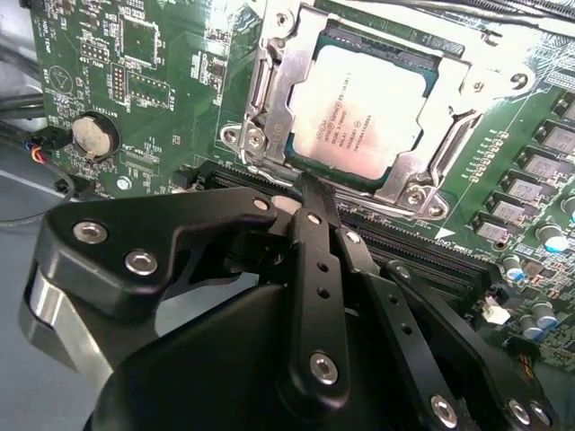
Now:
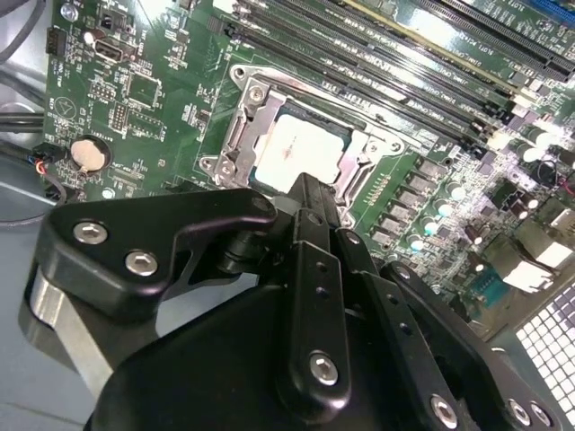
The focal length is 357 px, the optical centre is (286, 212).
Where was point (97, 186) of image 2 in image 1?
[111, 175]
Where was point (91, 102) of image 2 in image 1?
[85, 68]
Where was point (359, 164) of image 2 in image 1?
[454, 117]
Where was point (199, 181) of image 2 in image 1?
[224, 161]
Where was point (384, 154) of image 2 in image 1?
[498, 96]
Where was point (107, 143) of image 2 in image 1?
[112, 119]
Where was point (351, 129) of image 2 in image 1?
[438, 59]
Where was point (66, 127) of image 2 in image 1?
[66, 105]
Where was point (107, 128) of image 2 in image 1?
[108, 101]
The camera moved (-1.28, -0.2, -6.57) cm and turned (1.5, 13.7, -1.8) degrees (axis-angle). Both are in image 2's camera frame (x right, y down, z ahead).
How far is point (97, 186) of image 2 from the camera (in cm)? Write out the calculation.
In image 1: (111, 175)
Lens distortion: small
With the camera's turn undone = (111, 175) rotated by (-1.5, -13.7, 1.8) degrees = (-9, 171)
Disparity in x = -9 − 97 = -106 px
Pixels from centre = -9 − 286 = -295 px
Depth = (focal length × move right − pixels from centre × move ahead) ÷ disparity = (357 × (-1.28) − (-295) × (-6.57)) ÷ (-106) = (-456.96 − 1938.15) ÷ (-106) = -2395.11 ÷ (-106) = 22.6 cm
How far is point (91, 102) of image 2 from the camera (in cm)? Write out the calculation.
In image 1: (85, 68)
Lens distortion: small
With the camera's turn undone = (85, 68) rotated by (-1.5, -13.7, 1.8) degrees = (-38, 44)
Disparity in x = -38 − 91 = -129 px
Pixels from centre = -38 − 286 = -324 px
Depth = (focal length × move right − pixels from centre × move ahead) ÷ disparity = (357 × (-1.28) − (-324) × (-6.57)) ÷ (-129) = (-456.96 − 2128.68) ÷ (-129) = -2585.64 ÷ (-129) = 20.0 cm
